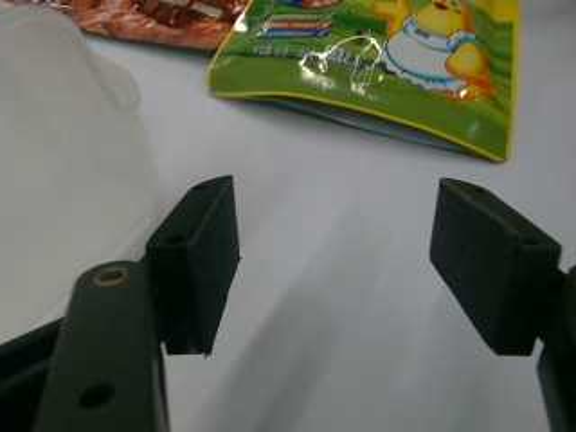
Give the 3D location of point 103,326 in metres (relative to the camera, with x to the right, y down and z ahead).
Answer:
(-0.029, 0.018, 0.063)

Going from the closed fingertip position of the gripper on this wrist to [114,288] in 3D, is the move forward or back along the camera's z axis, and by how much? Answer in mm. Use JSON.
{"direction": "back", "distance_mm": 38}

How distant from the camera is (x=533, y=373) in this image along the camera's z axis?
127 mm

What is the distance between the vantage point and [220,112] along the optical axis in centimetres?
19.9

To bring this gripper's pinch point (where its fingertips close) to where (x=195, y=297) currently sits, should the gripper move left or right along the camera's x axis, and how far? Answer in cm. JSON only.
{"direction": "left", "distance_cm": 3.5}

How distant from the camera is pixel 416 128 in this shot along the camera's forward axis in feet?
0.57

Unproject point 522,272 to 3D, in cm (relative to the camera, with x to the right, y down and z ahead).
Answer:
(4.7, 1.1, 7.5)

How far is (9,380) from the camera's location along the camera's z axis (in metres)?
0.07

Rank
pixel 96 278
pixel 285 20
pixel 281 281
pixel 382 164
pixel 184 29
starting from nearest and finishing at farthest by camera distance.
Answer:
pixel 96 278, pixel 281 281, pixel 382 164, pixel 285 20, pixel 184 29

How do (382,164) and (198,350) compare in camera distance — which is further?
(382,164)

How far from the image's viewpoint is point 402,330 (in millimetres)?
137

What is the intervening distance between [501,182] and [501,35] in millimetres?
96

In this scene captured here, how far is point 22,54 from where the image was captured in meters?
0.09

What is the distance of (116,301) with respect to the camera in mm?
69

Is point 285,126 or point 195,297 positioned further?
point 285,126

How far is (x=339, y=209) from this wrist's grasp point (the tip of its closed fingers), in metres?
0.06

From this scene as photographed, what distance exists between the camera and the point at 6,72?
86 mm

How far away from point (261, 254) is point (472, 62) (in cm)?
13.9

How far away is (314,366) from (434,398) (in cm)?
4.1

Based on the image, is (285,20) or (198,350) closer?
(198,350)

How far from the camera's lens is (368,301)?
0.468 feet

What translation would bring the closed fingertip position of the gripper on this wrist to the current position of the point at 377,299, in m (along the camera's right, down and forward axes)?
(0.017, 0.029, 0.032)

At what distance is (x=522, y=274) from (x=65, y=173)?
0.388ft

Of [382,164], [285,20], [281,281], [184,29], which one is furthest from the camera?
[184,29]

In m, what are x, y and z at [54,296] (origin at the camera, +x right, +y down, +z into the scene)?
(-0.081, 0.028, 0.139)

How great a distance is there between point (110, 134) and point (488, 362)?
0.14m

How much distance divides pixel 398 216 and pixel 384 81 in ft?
0.21
